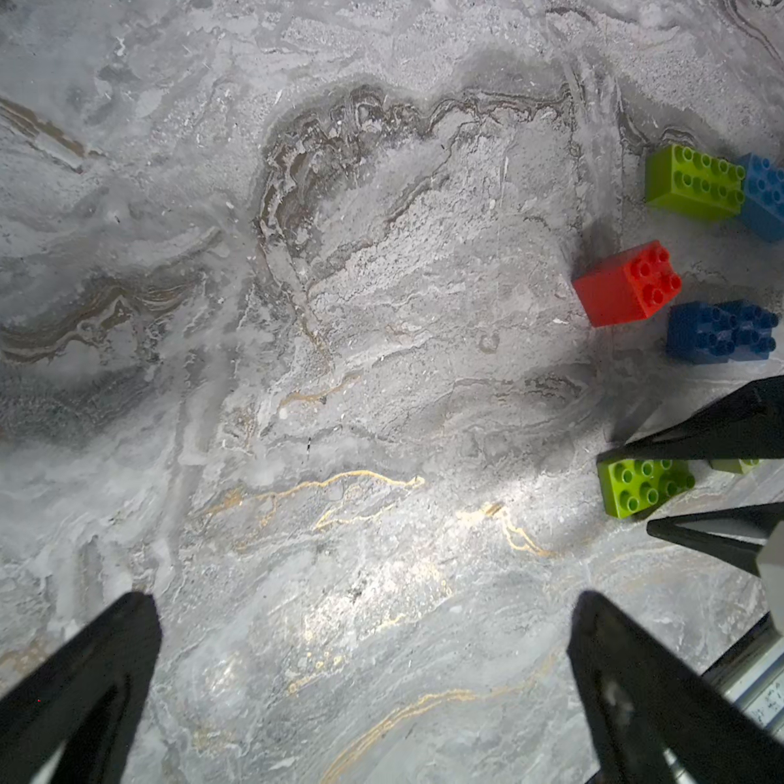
With respect to the gripper tips, the lateral displacement of the lime green brick @ (695, 183) is 21.6 centimeters right.
For the fingertips to be even with the lime green brick @ (695, 183), the arm must advance 24.5 centimeters.
On the wrist cam picture, the lime green brick @ (695, 183) is away from where the fingers aim, vertically, by 6.1 centimeters up.
